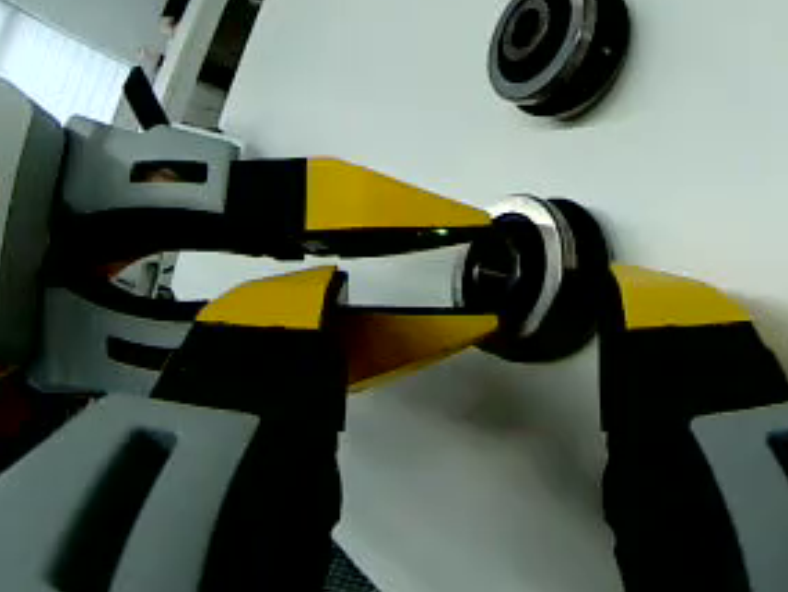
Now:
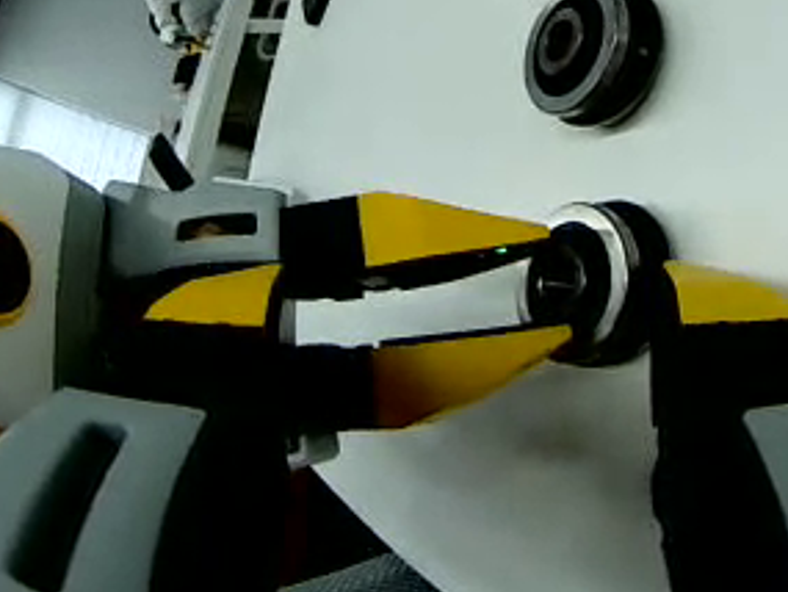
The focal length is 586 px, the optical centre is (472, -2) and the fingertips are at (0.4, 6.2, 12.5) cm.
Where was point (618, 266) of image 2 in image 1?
[553, 264]
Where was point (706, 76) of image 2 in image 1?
[667, 78]
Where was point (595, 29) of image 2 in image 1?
[561, 21]
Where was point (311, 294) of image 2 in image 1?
[252, 250]
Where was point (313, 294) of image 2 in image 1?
[255, 251]
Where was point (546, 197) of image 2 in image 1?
[492, 183]
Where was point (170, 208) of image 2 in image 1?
[126, 149]
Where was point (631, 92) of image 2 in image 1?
[591, 88]
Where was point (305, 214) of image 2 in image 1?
[255, 170]
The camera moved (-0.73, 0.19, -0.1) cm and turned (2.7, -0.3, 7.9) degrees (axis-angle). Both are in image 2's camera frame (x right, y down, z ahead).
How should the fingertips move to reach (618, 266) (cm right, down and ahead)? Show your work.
In image 1: (553, 264)
Lens distortion: too large to triangulate
Estimated depth ≈ 12.1 cm
Right of the camera ≈ 3.3 cm
Down from the camera ≈ 6.1 cm
From the fingertips = (right, down, depth) - fingertips = (3.3, 6.1, 12.1) - (0.4, 6.2, 12.5) = (2.9, -0.1, -0.4) cm
Between the fingers? maybe
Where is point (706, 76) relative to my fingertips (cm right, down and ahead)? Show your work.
In image 1: (667, 78)
Lens distortion: too large to triangulate
Estimated depth ≈ 14.2 cm
Right of the camera ≈ 6.0 cm
Down from the camera ≈ 2.0 cm
From the fingertips = (right, down, depth) - fingertips = (6.0, 2.0, 14.2) - (0.4, 6.2, 12.5) = (5.6, -4.2, 1.7) cm
Between the fingers? no
